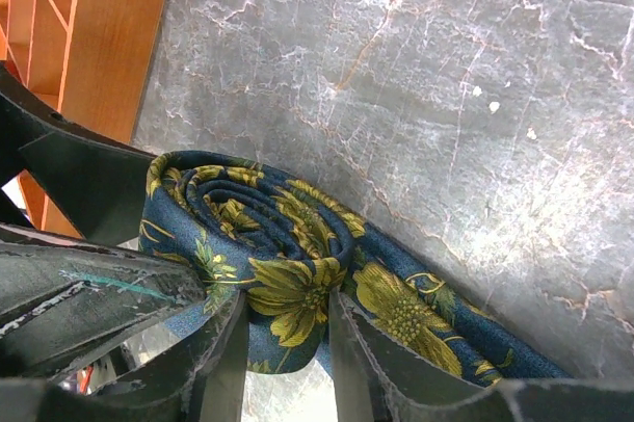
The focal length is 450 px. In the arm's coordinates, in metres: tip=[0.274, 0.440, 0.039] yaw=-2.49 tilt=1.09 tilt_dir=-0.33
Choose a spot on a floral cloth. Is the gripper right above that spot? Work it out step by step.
Floral cloth: pixel (239, 222)
Spot straight below the gripper: (289, 301)
Offset right in the image ≈ -0.021 m
Offset up in the image ≈ 0.026 m
Image right, in the arm's axes = (cos(yaw), sin(yaw)) = (cos(-2.49), sin(-2.49)) = (-0.795, -0.606)
Image up, in the arm's axes = (-sin(yaw), cos(yaw)) = (0.606, -0.795)
Move = offset right × image right + offset up × image up = -0.021 × (-0.795, -0.606) + 0.026 × (0.606, -0.795) = (0.032, -0.008) m
Goal = tip + move = (0.274, 0.440) + (0.032, -0.008) = (0.306, 0.432) m
Length of the move = √(0.032² + (-0.008)²) = 0.033 m
Lined up (within 0.02 m)? 0.033 ≥ 0.02, so no
